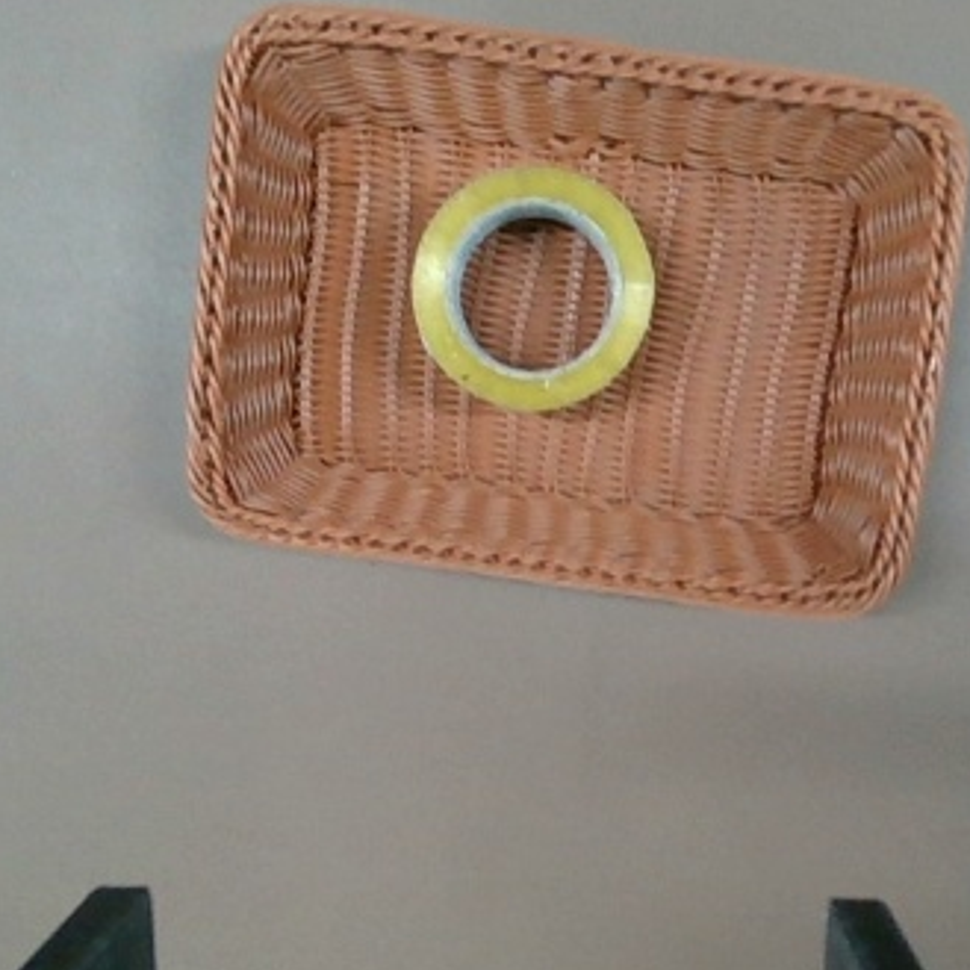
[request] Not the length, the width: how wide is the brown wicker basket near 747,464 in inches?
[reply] 9.6 inches
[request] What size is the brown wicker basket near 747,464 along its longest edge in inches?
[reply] 13.5 inches
